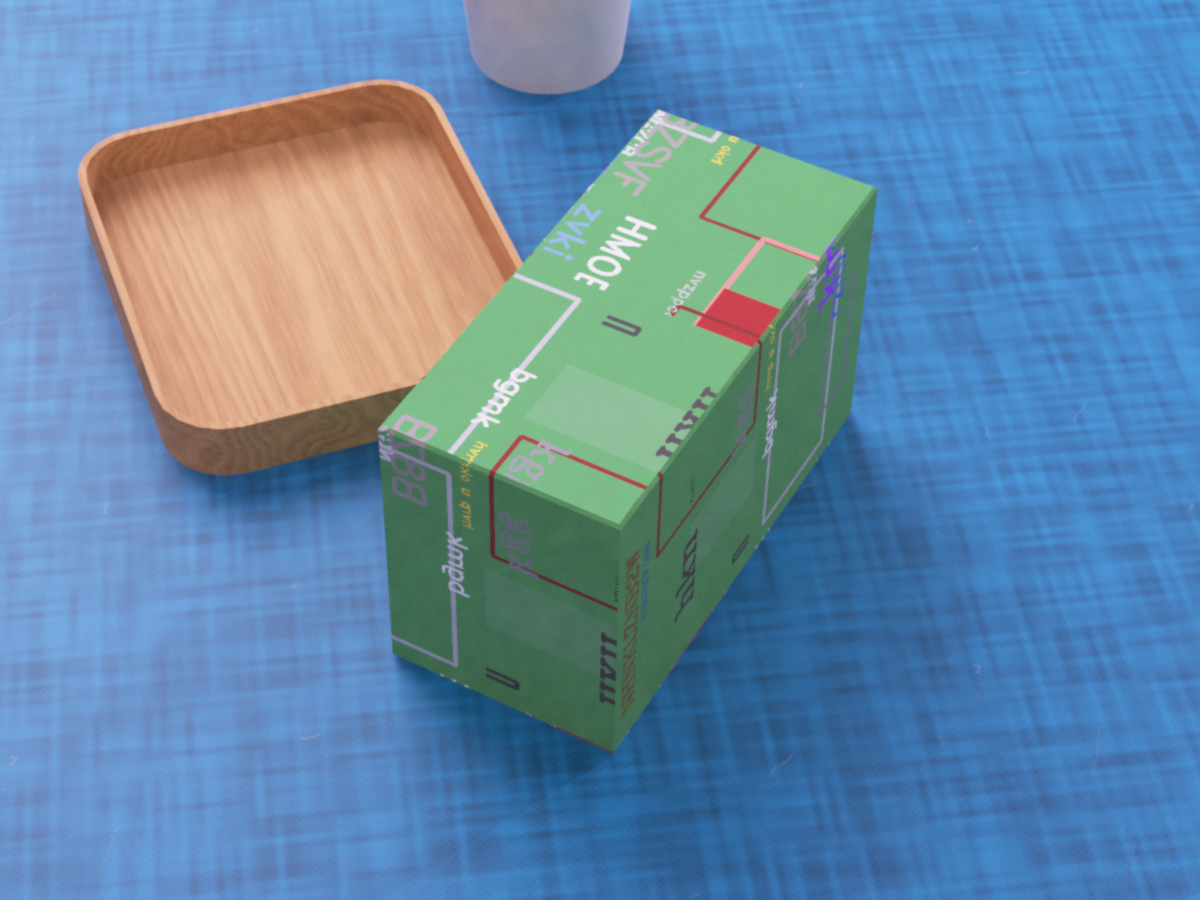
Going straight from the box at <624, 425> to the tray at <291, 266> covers 177mm.
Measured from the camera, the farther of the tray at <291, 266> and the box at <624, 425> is the tray.
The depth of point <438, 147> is 740mm.
